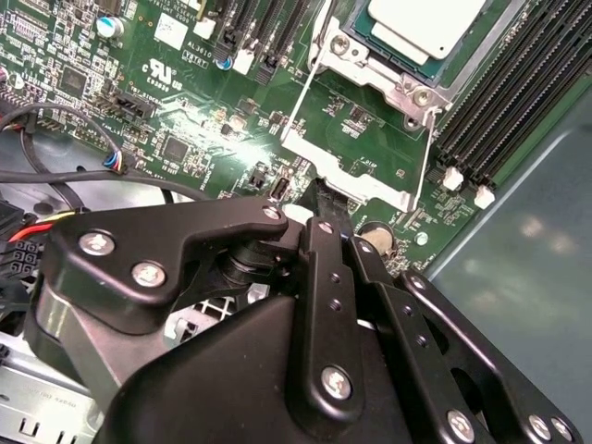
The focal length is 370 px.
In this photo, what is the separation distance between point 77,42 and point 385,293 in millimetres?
182

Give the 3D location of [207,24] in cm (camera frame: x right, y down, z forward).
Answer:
(-3.6, -8.1, 15.1)

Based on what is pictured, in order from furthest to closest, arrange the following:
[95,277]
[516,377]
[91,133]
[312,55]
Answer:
[91,133], [312,55], [516,377], [95,277]

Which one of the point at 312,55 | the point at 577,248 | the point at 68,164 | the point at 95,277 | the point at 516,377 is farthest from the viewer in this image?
the point at 68,164

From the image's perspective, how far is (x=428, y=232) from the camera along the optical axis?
0.21 m

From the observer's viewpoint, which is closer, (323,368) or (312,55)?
(323,368)

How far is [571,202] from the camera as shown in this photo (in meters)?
0.16

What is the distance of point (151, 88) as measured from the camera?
18.2cm

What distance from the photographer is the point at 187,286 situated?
0.10 m

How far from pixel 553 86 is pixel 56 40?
23.8 cm

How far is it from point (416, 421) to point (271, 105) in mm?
153

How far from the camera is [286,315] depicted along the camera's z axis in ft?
0.28

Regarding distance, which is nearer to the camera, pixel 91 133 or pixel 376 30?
pixel 376 30

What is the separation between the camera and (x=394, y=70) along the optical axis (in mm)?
171

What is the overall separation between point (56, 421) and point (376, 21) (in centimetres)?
24.0

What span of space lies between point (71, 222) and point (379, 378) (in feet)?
0.24

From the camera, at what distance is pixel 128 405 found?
0.05 metres

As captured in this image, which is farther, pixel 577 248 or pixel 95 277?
pixel 577 248

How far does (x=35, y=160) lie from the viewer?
0.19 meters

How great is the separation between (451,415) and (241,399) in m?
0.04

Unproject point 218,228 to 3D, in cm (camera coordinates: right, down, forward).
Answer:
(-2.0, 0.2, 9.7)

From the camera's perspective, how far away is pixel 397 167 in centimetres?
19.7

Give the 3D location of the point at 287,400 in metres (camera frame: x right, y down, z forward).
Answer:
(-0.001, 0.032, 0.064)
